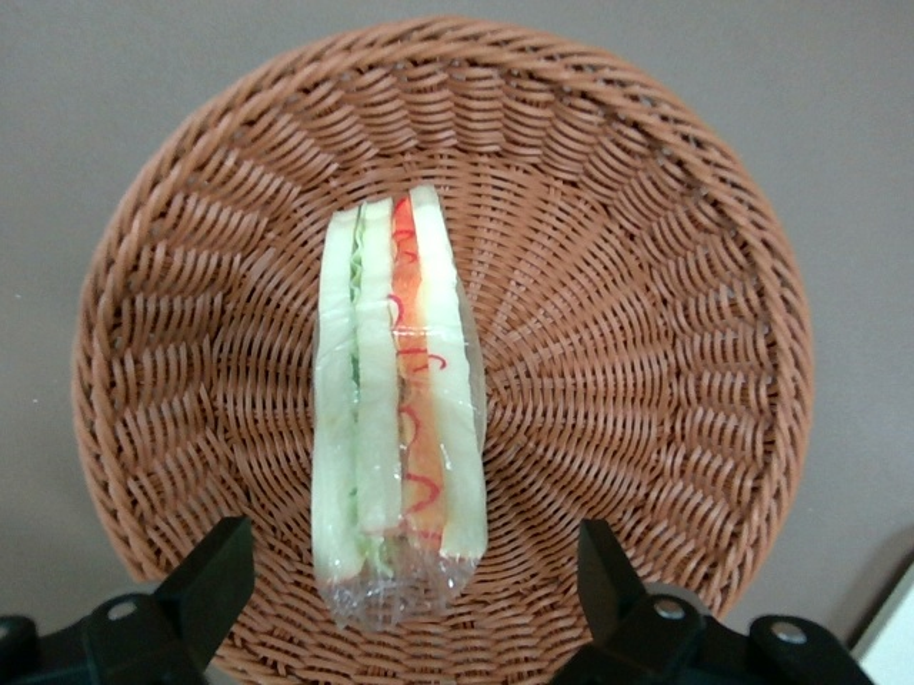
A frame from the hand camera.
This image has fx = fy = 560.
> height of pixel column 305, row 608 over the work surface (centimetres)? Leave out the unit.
2.9
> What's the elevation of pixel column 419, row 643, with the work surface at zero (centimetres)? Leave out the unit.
2.8
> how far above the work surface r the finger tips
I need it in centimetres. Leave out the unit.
11.5
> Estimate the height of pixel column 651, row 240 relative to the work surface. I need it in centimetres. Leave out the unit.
2.1
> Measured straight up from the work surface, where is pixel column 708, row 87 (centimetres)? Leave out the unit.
0.0
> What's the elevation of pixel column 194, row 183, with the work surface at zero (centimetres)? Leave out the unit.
5.1
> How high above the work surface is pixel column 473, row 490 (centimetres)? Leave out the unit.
11.8
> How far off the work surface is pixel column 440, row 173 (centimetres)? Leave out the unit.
1.5
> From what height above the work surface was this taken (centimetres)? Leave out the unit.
26.9
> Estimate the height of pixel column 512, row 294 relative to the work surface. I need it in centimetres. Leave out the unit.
1.5
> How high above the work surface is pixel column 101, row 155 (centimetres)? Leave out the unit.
0.0
